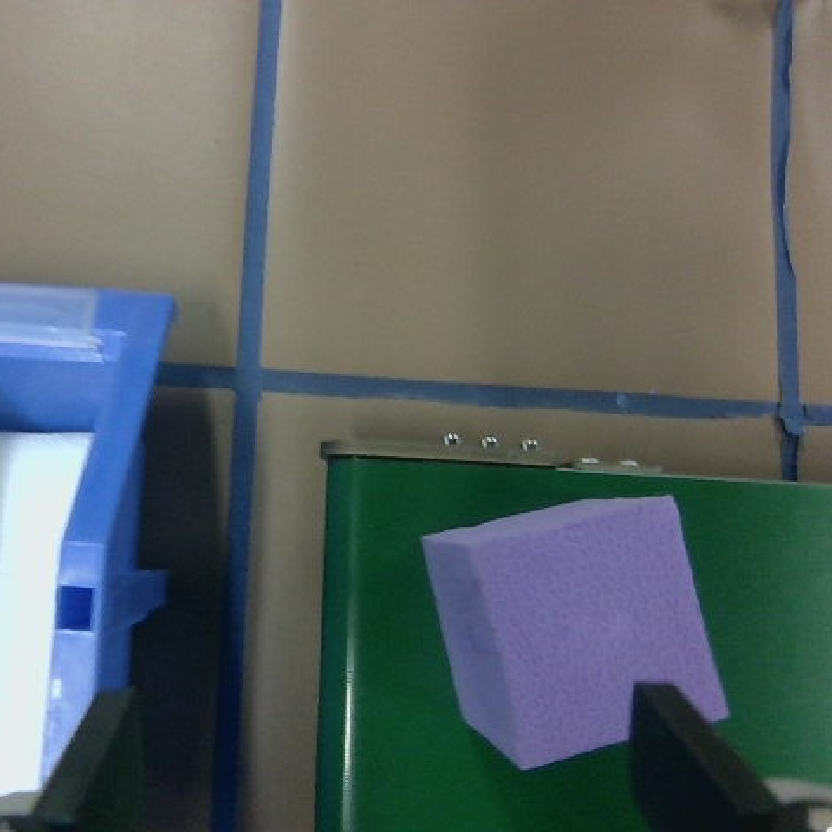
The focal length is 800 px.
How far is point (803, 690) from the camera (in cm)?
26.8
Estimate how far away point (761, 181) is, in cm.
37.1
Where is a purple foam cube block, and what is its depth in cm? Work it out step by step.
Pixel: (567, 602)
Endpoints: (449, 659), (696, 597)
Size in pixels = √((696 - 449)² + (659 - 597)²) = 255 px
Actual size ≈ 7.6 cm
Depth = focal length · actual size / size in pixels = 800 · 7.6 / 255 = 23.8 cm
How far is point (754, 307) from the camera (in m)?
0.361
